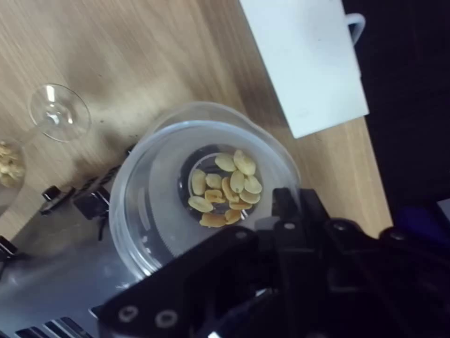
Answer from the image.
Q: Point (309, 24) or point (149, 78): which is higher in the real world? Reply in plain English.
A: Of point (309, 24) and point (149, 78), point (309, 24) is higher.
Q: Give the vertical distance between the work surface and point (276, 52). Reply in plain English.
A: Relative to the work surface, the height of point (276, 52) is 61 millimeters.
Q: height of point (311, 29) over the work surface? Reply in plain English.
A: Measured up from the work surface, point (311, 29) is at 61 millimeters.
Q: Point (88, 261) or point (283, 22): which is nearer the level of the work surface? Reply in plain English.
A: The one that's lower is point (283, 22).
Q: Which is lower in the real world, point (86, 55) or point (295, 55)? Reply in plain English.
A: The one that's lower is point (86, 55).
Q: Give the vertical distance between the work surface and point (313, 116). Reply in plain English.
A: Point (313, 116) is 60 millimeters above the work surface.
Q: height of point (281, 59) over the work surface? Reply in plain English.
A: Point (281, 59) is 61 millimeters above the work surface.
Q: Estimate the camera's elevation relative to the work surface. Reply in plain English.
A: The lens's height over the work surface is 382 millimeters.
